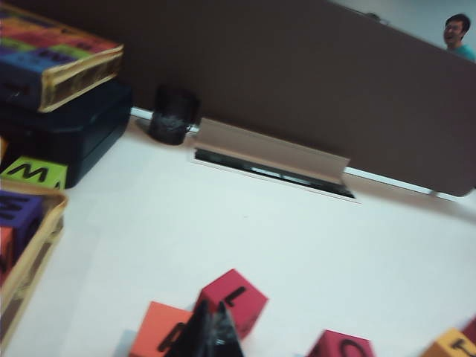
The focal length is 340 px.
Once the picture is rotated 180 degrees, which would have the smaller top-origin y pixel value, the H-topped yellow block at 451,343 or the green block at 40,172? the H-topped yellow block
Would pulling the green block at 40,172 toward the orange block at 164,321 mean dragging it to the left in the image? no
If pixel rows were numbered from the bottom of the photo upward, which of the H-topped yellow block at 451,343 or the green block at 40,172 would sit on a lower-numbered row? the H-topped yellow block
If the green block at 40,172 drifted to the right in the image, would it gain clearance from the H-topped yellow block at 451,343? no
To guide a person at the camera from the H-topped yellow block at 451,343 to the orange block at 164,321, do I say go left or right? left
